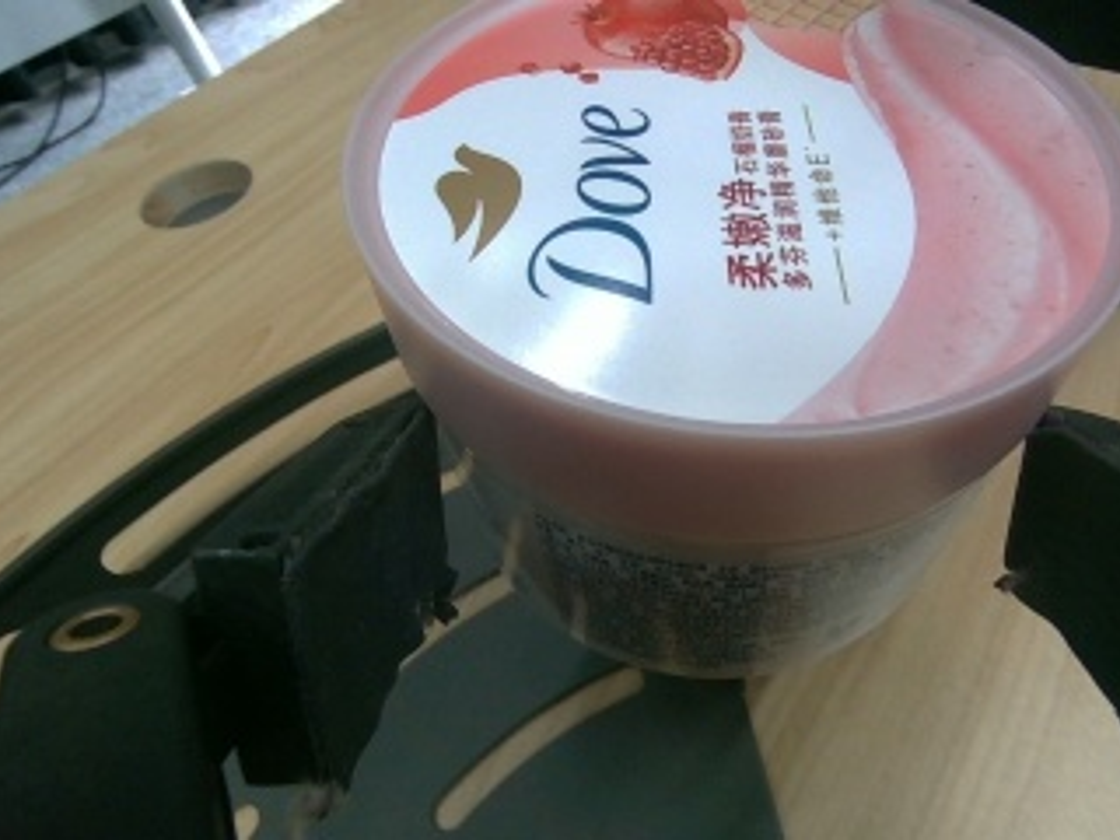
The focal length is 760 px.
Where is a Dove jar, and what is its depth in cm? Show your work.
Position in the image: (754, 239)
Endpoints: (397, 337), (1090, 337)
Apparent span = 1090 - 397 = 693 px
Actual span ≈ 6.6 cm
Distance = focal length * actual span / apparent span = 760 * 6.6 / 693 = 7.2 cm
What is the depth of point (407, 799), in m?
0.176
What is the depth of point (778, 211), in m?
0.079
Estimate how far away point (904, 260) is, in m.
0.076
